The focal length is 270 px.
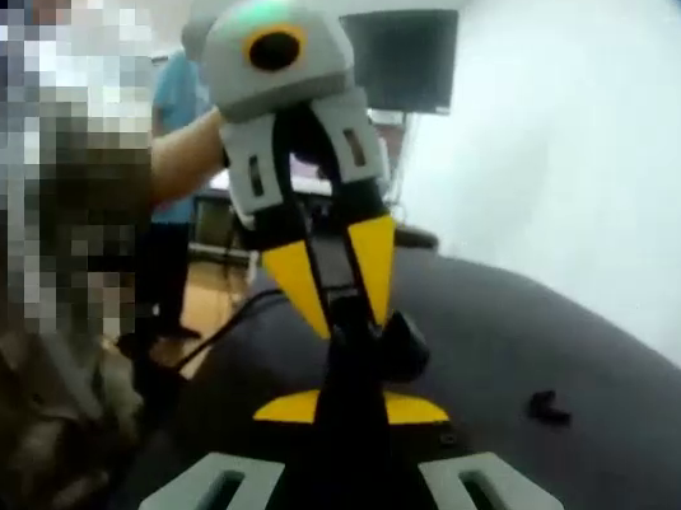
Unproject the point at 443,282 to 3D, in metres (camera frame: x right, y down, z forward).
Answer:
(0.168, 0.045, 0.415)

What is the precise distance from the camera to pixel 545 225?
643mm

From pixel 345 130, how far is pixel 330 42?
4.9 cm

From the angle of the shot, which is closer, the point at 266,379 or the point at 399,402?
the point at 399,402

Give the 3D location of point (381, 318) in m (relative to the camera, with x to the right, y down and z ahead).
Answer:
(0.018, 0.029, 0.119)

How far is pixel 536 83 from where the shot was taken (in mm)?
614

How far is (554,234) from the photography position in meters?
0.603

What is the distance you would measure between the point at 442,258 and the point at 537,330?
1.341ft

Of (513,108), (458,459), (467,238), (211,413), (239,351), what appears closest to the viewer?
(458,459)

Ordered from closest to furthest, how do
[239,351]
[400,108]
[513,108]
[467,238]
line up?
[239,351] < [400,108] < [513,108] < [467,238]

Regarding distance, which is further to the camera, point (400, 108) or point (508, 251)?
point (508, 251)

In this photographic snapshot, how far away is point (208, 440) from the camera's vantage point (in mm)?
82

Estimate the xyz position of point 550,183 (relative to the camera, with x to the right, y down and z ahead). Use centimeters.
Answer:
(63.4, -22.9, 61.8)

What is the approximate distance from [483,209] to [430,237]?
385 millimetres

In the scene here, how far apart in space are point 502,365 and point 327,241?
48.7cm

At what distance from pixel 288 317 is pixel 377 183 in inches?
5.36

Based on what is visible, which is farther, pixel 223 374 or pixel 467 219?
pixel 467 219

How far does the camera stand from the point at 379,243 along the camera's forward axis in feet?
0.393

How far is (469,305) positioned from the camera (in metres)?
0.320

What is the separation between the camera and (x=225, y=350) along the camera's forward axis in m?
0.153

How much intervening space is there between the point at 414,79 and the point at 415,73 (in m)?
0.020

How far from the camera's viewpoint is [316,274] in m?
0.128

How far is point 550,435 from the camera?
0.094 m
